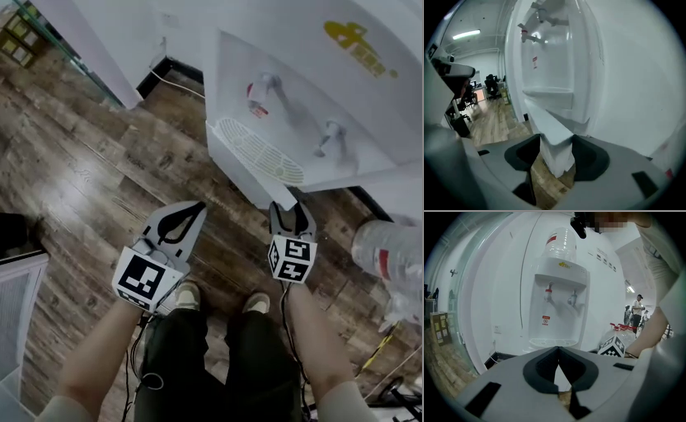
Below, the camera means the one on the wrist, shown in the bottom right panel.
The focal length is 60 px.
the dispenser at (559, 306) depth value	288 mm.
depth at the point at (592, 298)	609 mm.
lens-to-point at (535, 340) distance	268 mm.
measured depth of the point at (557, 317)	292 mm.
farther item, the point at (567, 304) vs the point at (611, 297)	The point at (611, 297).
